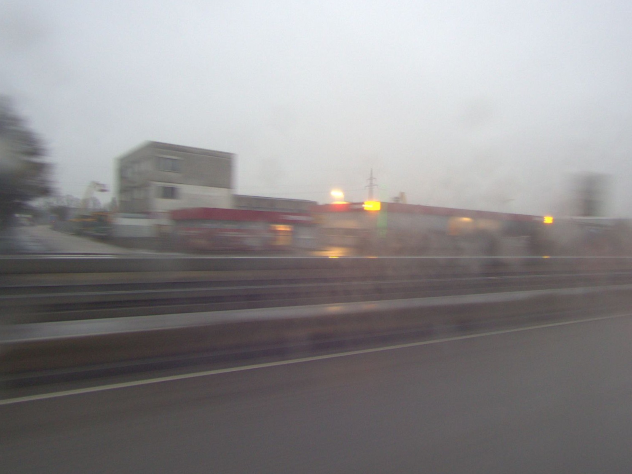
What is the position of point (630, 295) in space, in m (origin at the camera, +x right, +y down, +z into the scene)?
(8.24, 1.48, 10.42)

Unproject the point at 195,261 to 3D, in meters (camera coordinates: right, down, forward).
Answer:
(-1.69, 0.34, 5.96)

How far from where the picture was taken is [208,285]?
6.24 metres

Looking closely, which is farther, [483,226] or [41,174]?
[41,174]

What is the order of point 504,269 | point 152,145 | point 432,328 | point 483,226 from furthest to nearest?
point 152,145 → point 483,226 → point 504,269 → point 432,328

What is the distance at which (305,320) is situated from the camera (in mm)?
7057

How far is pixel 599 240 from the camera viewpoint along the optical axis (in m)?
10.5

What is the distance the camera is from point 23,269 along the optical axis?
5.05 metres

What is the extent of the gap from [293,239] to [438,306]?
27644mm

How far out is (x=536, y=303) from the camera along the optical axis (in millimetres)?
9224

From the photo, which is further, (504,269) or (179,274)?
(504,269)

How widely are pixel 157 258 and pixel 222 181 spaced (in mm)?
52491

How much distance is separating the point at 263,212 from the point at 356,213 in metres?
14.1

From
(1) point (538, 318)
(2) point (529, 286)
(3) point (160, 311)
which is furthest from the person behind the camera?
(2) point (529, 286)

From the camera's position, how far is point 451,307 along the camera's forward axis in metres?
8.84

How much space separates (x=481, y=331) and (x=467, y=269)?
2654 millimetres

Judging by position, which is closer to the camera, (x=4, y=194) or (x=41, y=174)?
(x=4, y=194)

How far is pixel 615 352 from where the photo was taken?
18.2 feet

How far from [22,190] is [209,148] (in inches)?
1009

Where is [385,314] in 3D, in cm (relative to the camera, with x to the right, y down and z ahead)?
(134, 142, 786)

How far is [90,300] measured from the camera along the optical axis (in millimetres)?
5224

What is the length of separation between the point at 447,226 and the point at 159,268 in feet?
82.3

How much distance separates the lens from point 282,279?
7.14 meters
